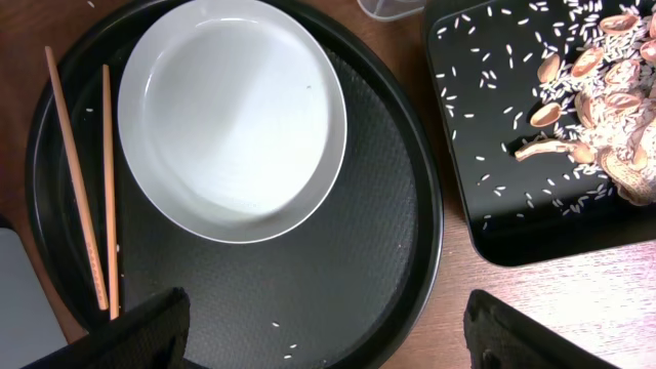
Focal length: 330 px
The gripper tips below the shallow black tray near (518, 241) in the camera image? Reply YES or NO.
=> YES.
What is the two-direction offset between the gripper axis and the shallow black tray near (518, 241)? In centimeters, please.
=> To line the gripper up with the shallow black tray near (518, 241) in its own frame, it should move 14.4 centimeters right and 7.2 centimeters down.
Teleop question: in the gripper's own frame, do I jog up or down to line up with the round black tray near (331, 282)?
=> In the gripper frame, pointing straight at the round black tray near (331, 282) requires the gripper to move down.
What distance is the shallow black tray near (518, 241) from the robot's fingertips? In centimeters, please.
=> The distance separating the shallow black tray near (518, 241) from the fingertips is 21.2 centimeters.
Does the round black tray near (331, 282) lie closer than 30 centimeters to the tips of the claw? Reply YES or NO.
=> YES
